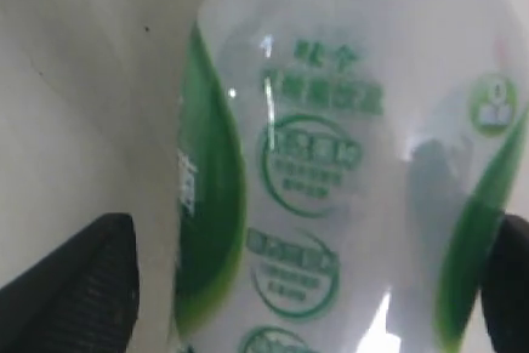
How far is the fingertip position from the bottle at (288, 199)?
Around 0.028 m, I'd say.

